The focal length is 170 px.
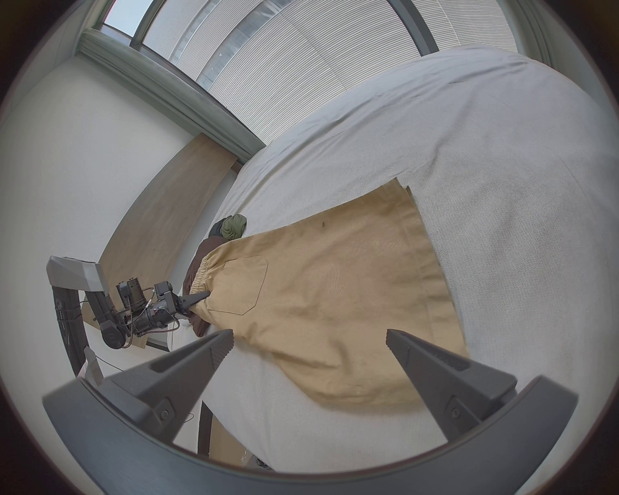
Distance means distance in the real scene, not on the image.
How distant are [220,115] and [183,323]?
52.57 inches

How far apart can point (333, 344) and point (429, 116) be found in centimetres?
44.5

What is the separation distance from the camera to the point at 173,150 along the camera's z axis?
92.8 centimetres

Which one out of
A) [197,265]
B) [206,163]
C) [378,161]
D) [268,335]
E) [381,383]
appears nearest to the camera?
[381,383]

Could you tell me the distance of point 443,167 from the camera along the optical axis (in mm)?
183

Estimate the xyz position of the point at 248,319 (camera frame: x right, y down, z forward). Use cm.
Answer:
(-9.7, 11.5, 24.6)

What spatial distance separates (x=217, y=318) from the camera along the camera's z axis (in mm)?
275

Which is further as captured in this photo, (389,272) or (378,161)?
(378,161)

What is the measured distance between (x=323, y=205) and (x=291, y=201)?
125 mm

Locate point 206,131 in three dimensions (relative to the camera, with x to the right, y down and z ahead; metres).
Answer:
(-0.810, -0.917, 1.031)

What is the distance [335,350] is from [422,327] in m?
0.093

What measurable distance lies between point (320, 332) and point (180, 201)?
1.148 metres

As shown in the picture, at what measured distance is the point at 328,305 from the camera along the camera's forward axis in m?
0.191

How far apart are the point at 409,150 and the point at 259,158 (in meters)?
1.042

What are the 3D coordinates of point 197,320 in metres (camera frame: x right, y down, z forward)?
(-0.316, 0.206, 0.399)

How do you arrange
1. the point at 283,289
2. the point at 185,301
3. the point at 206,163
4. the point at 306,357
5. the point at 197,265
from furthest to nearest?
the point at 206,163, the point at 197,265, the point at 185,301, the point at 283,289, the point at 306,357

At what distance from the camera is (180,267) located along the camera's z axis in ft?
2.718

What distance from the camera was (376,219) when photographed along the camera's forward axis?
21.5 cm

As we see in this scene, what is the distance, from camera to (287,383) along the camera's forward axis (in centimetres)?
18.6

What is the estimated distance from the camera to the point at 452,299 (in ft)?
0.404

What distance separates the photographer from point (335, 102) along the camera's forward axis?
2.343 ft

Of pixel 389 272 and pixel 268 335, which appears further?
pixel 268 335

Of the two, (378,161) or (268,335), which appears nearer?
(268,335)
